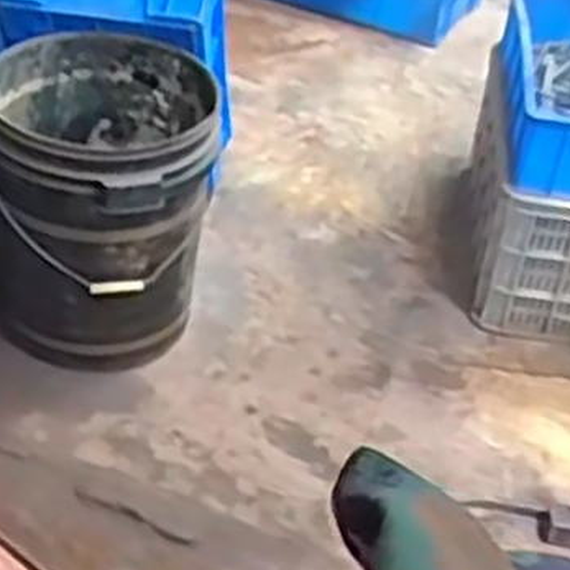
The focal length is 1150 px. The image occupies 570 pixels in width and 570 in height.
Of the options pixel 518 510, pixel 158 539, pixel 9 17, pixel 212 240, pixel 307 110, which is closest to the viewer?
pixel 158 539

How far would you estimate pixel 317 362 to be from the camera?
6.655ft

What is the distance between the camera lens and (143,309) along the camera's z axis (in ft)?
6.261

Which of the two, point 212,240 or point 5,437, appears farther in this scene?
point 212,240

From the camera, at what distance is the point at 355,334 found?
2093 mm

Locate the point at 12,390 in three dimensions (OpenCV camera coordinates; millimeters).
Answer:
(-440, 170, 1840)

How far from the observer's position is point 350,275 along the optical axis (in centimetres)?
226.8

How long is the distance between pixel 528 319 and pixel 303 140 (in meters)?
0.788

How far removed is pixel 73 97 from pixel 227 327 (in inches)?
19.77

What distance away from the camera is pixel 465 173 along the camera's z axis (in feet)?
8.119

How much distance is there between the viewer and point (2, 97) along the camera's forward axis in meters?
1.895

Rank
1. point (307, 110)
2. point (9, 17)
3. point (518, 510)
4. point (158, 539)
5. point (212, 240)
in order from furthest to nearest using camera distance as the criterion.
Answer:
point (307, 110), point (212, 240), point (9, 17), point (518, 510), point (158, 539)

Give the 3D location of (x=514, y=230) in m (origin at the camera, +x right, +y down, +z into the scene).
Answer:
(0.385, -0.092, 1.964)

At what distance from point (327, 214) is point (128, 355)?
69.1cm

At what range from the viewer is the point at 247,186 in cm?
247.5

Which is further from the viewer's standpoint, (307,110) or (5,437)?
(307,110)

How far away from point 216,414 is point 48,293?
1.099 feet

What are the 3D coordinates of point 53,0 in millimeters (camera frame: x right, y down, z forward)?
(-394, -484, 1914)

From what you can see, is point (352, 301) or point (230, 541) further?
point (352, 301)

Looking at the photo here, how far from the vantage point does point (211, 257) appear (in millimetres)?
2291

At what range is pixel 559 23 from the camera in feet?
7.175

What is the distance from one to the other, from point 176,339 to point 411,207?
2.194ft

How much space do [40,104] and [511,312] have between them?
930 millimetres
